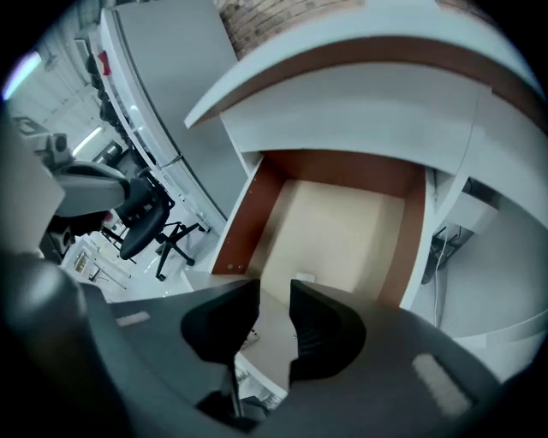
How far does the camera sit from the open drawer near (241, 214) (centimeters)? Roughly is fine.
26 cm

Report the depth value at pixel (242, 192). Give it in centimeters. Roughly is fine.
26 cm

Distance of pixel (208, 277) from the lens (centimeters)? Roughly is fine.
21 cm

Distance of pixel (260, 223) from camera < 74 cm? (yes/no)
yes

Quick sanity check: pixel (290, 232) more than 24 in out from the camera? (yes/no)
no

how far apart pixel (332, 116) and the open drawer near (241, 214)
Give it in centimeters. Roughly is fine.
22 cm

